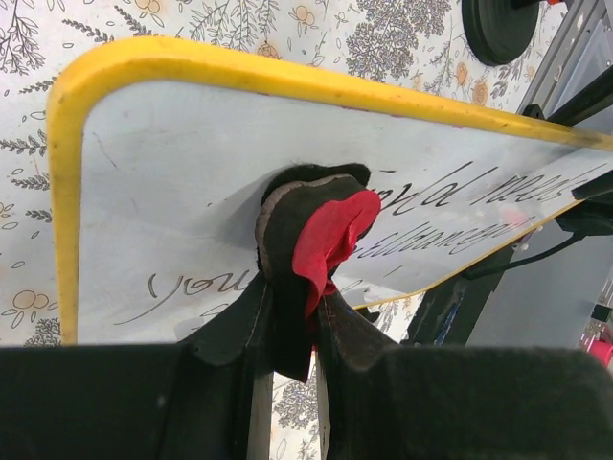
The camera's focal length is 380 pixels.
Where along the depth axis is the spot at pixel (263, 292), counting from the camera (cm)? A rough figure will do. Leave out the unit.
11
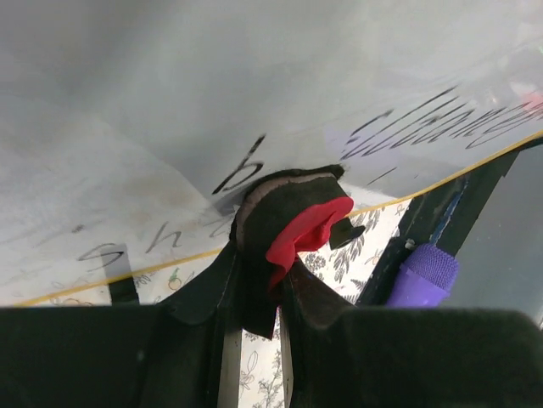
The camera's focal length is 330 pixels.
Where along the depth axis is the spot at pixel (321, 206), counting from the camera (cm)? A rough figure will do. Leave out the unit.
10
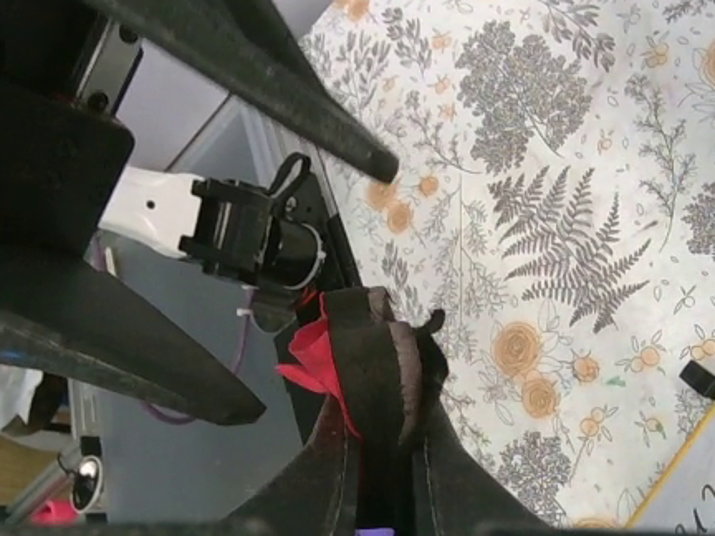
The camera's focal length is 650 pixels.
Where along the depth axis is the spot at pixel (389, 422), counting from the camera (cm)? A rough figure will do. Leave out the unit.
11
